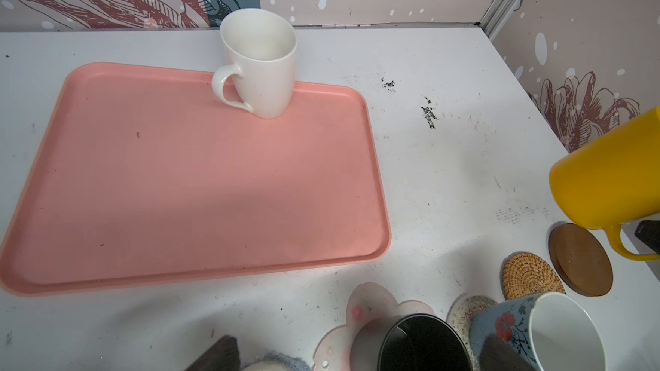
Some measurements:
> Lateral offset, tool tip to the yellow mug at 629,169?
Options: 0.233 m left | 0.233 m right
0.233 m right
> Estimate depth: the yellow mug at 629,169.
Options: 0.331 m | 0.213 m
0.213 m
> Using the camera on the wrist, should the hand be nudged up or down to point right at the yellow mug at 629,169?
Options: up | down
up
